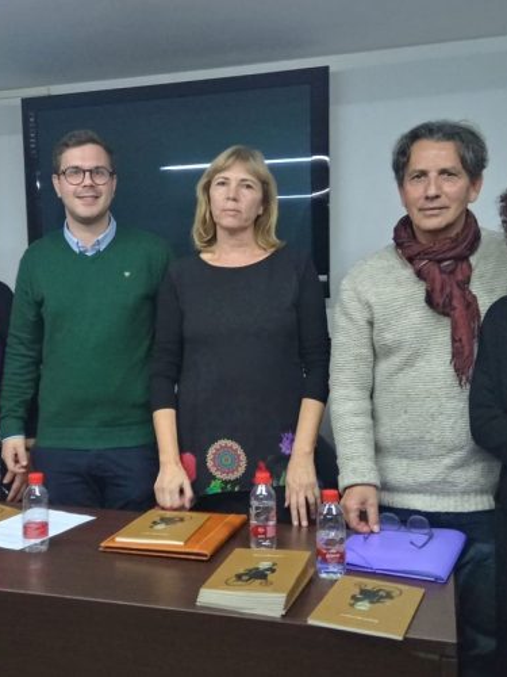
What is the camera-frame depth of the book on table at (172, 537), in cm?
163.1
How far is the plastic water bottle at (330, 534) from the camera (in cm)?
150.4
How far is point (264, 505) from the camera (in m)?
1.65
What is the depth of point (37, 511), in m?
1.69
